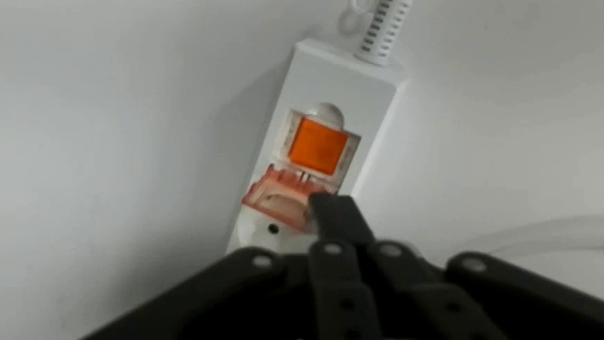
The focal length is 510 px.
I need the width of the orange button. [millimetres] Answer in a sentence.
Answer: That'd be about 22 mm.
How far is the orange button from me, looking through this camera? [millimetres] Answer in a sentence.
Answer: That's 229 mm.
